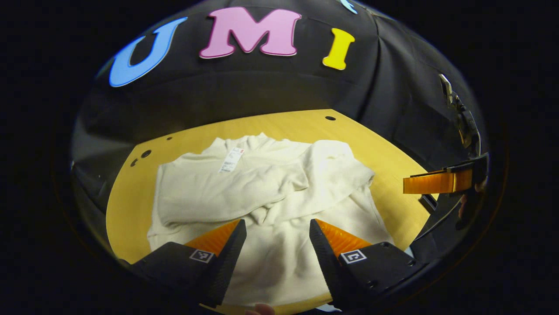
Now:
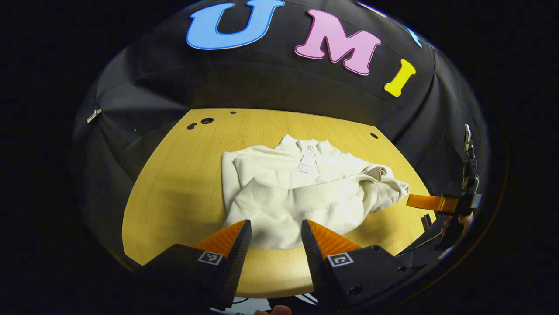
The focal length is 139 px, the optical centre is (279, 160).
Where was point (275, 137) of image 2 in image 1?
[207, 143]
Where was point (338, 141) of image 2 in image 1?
[275, 131]
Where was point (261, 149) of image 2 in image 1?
[185, 157]
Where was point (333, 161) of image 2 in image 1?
[263, 151]
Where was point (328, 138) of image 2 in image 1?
[265, 133]
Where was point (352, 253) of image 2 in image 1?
on the gripper
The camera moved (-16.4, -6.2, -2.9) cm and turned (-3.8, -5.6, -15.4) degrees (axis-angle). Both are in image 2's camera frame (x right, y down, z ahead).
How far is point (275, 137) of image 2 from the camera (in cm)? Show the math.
Same point in image 1: (207, 143)
Lens distortion: too large to triangulate
Depth ≈ 47.8 cm
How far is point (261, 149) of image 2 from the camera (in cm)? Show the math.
Same point in image 1: (185, 157)
Lens distortion: too large to triangulate
Depth ≈ 39.0 cm
